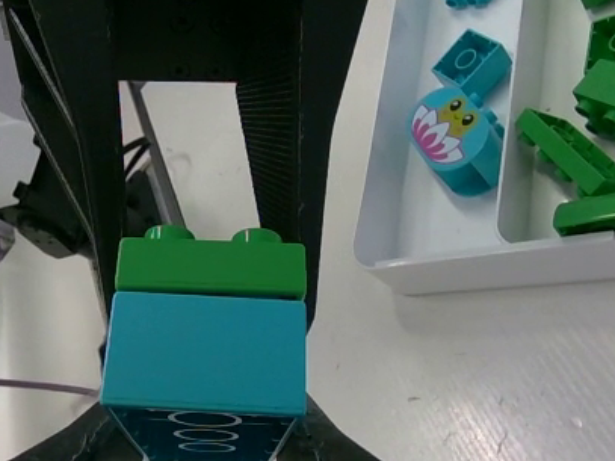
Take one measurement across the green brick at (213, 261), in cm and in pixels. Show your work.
Actual size ≈ 3.2 cm
Edges: (120, 258), (304, 264)
Apparent size = sqrt((304 - 120)^2 + (264 - 258)^2) = 184 px
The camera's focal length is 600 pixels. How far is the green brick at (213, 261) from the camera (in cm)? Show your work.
Distance = focal length * actual size / apparent size = 600 * 3.2 / 184 = 10.4 cm
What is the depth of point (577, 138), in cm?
30.0
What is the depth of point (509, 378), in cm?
29.8
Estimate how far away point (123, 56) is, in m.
0.152
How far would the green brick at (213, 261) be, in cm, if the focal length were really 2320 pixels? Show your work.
Distance = focal length * actual size / apparent size = 2320 * 3.2 / 184 = 40.3 cm
